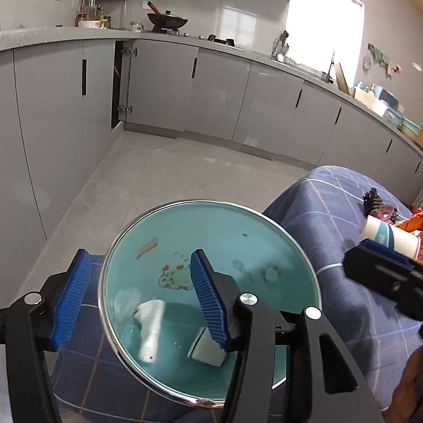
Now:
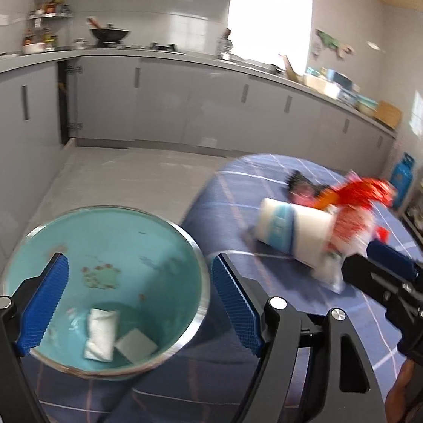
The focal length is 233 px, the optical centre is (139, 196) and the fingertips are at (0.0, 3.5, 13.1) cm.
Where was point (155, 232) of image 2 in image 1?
[261, 235]
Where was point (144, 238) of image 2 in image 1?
[245, 241]
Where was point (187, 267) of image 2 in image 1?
[290, 277]
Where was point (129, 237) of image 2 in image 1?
[229, 238]
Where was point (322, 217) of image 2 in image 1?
[412, 240]
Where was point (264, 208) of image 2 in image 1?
[368, 225]
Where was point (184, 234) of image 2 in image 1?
[294, 240]
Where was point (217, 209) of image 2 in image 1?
[319, 218]
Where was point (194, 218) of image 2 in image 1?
[298, 225]
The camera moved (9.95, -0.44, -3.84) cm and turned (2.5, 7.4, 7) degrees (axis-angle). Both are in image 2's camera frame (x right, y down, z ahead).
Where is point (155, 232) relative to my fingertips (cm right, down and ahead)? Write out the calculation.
In image 1: (261, 235)
Lens distortion: too large to triangulate
Depth ~ 31.0 cm
Right of the camera = (x - centre x) * depth / focal length = (155 - 139) * 31.0 / 233 = 2.1 cm
Down from the camera = (y - centre y) * depth / focal length = (232 - 196) * 31.0 / 233 = 4.8 cm
Offset = (right, down, depth) - fingertips = (2.1, 4.8, 31.0) - (0.0, 3.5, 13.1) = (2.1, 1.3, 17.9) cm
Between the fingers? no
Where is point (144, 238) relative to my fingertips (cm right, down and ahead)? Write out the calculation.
In image 1: (245, 241)
Lens distortion: too large to triangulate
Depth ~ 32.7 cm
Right of the camera = (x - centre x) * depth / focal length = (144 - 139) * 32.7 / 233 = 0.7 cm
Down from the camera = (y - centre y) * depth / focal length = (238 - 196) * 32.7 / 233 = 5.9 cm
Offset = (right, down, depth) - fingertips = (0.7, 5.9, 32.7) - (0.0, 3.5, 13.1) = (0.7, 2.4, 19.6) cm
Between the fingers? no
